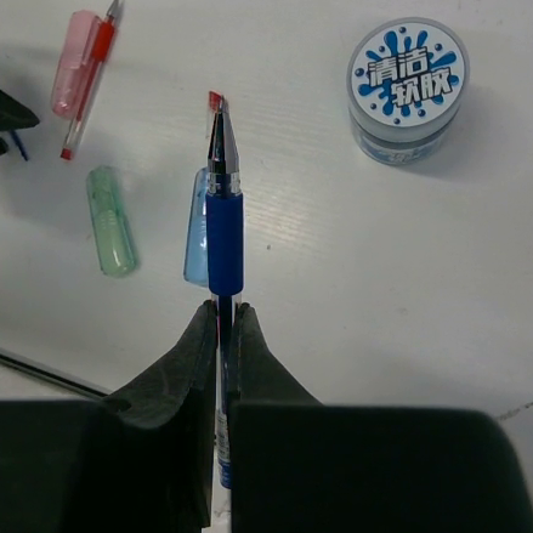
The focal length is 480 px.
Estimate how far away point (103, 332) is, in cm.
36.7
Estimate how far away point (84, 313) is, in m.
0.372
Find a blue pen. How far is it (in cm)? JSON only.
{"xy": [224, 198], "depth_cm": 12.6}
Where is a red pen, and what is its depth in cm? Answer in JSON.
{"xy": [94, 68], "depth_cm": 37.8}
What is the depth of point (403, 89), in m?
0.253
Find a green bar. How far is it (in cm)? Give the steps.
Location: (107, 210)
Endpoints: (96, 168), (121, 276)
Size in pixels = sqrt((121 - 96)**2 + (276 - 168)**2) = 111 px
True size ~ 8.7 cm
Depth = focal length * true size / size in pixels = 480 * 8.7 / 111 = 37.6 cm
